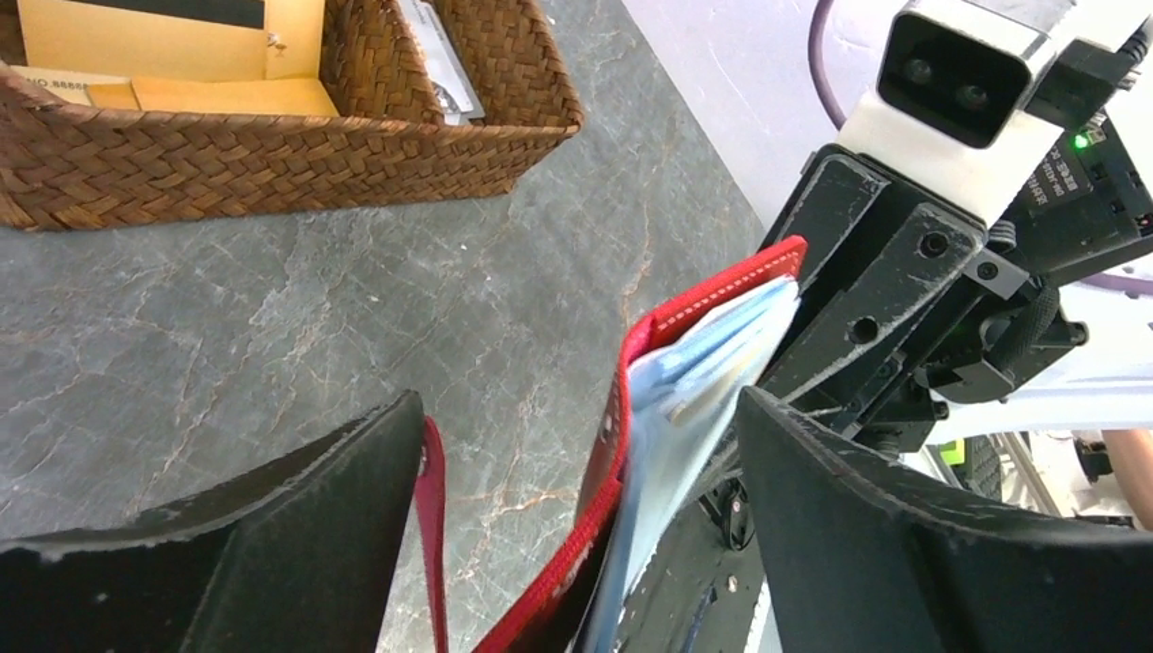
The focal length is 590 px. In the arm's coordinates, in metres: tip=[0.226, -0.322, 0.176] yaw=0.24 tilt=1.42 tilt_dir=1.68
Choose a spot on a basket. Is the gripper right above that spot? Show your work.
Basket: pixel (102, 166)
Spot straight below the gripper: (578, 401)
Error right in the image ≈ -0.117 m
Error up in the image ≈ 0.087 m
Image right, in the arm's axes = (cos(yaw), sin(yaw)) = (cos(0.24), sin(0.24)) = (0.971, 0.238)
Image up, in the arm's axes = (-sin(yaw), cos(yaw)) = (-0.238, 0.971)
Move = error right · image right + error up · image up = -0.117 · (0.971, 0.238) + 0.087 · (-0.238, 0.971) = (-0.134, 0.057) m
New position = tip + move = (0.226, -0.322) + (-0.134, 0.057) = (0.092, -0.265) m
Distance to move = √((-0.134)² + 0.057²) = 0.146 m
Lined up (within 0.02 m)? 0.146 ≥ 0.02, so no
